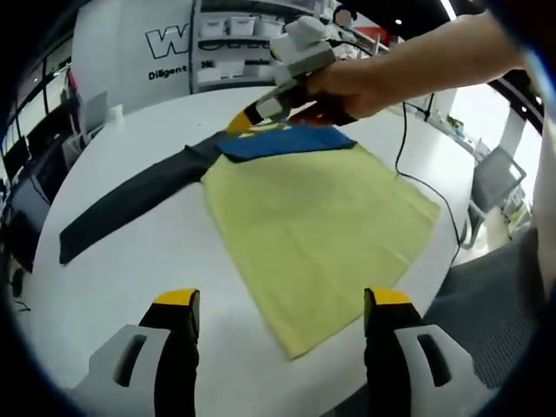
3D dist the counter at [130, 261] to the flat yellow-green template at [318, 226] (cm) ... 23.5
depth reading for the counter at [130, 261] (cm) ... 15.6
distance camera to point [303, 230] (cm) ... 21.6
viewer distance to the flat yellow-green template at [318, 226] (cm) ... 22.3
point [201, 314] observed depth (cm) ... 13.6
